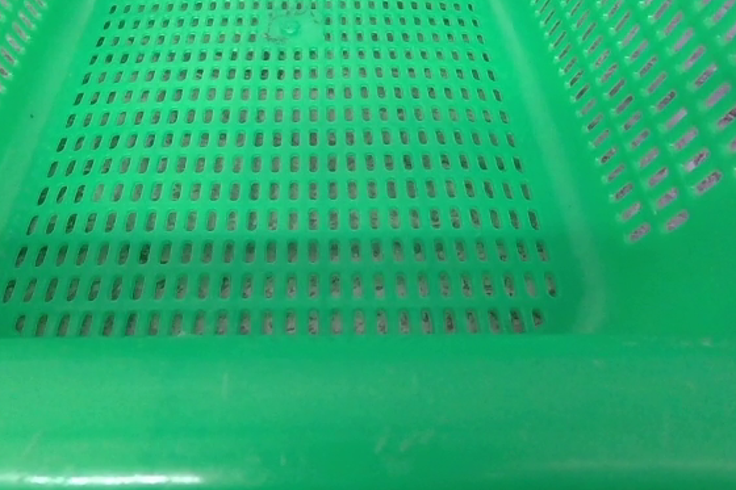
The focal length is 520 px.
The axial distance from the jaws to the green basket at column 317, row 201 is 9 centimeters.
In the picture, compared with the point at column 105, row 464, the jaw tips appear higher.
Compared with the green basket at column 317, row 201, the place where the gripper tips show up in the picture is lower.
